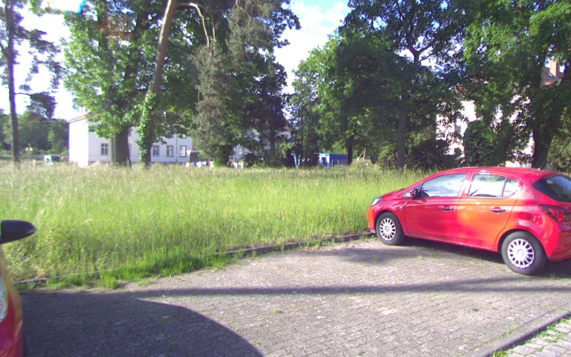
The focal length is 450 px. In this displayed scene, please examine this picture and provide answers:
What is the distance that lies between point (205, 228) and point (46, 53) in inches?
1522

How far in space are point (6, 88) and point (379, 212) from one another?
1544 inches

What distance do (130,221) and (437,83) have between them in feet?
79.1

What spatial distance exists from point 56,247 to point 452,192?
609cm

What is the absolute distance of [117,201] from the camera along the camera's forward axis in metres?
7.14

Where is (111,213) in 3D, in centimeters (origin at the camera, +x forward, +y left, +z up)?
(698, 259, -51)

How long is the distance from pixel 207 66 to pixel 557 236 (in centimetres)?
1896

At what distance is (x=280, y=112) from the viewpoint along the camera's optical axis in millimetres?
54499

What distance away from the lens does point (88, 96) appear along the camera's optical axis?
28064 millimetres

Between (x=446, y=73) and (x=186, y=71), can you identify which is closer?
(x=186, y=71)

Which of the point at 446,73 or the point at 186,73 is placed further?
the point at 446,73

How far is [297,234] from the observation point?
8176 mm

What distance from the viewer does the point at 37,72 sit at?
135 feet

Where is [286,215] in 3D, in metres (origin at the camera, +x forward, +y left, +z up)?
(8.83, -0.04, -0.70)

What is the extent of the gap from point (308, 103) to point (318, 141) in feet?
15.0

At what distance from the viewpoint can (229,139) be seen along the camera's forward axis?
5482cm

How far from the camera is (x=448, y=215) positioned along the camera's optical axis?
7.12 meters

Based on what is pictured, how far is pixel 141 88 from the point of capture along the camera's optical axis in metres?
29.3

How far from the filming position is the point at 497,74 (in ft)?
86.3

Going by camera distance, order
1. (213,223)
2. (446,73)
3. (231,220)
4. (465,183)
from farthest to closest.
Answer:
(446,73), (231,220), (213,223), (465,183)

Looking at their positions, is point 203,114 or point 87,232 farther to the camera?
point 203,114

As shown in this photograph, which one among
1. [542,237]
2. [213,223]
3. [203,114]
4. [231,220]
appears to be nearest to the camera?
[542,237]

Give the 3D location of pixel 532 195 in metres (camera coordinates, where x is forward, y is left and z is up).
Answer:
(6.16, -3.54, -0.23)
